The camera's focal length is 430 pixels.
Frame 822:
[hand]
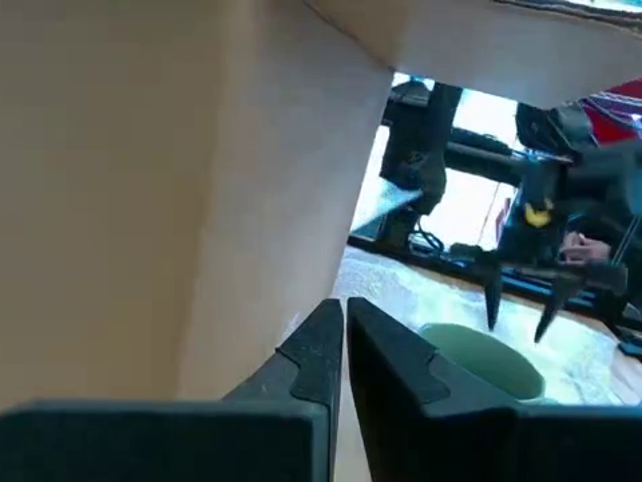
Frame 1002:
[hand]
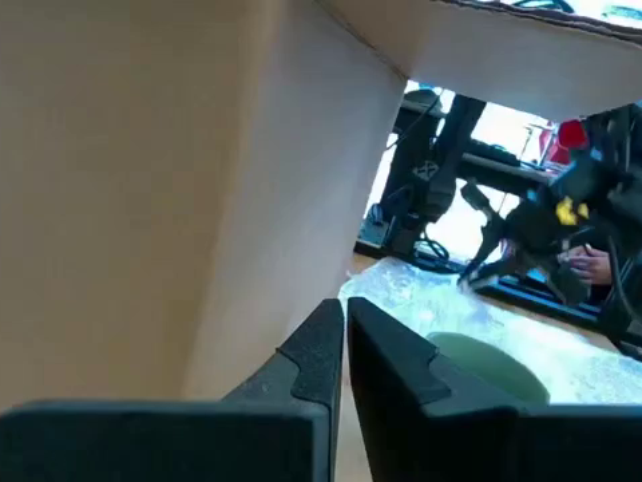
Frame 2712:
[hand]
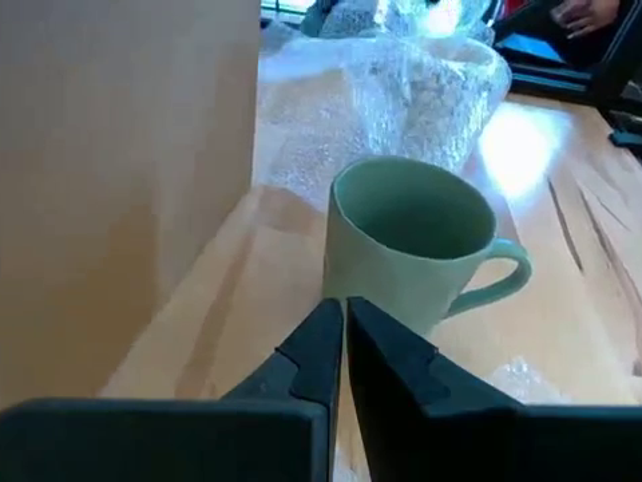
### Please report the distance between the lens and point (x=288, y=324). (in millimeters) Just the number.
269

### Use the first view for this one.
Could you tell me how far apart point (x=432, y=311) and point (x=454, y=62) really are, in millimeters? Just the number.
370

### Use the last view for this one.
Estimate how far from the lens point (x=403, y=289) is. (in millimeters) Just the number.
208

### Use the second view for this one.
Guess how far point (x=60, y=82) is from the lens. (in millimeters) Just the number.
150

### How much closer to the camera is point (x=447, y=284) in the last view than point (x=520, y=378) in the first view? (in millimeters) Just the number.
102

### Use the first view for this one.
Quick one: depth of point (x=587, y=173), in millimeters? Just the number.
442

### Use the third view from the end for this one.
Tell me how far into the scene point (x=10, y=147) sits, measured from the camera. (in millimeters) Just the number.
166

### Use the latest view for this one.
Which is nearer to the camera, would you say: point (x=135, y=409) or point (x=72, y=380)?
point (x=135, y=409)

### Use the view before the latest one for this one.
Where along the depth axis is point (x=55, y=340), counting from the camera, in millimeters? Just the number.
192

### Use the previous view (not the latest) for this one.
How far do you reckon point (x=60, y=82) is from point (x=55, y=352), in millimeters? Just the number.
121

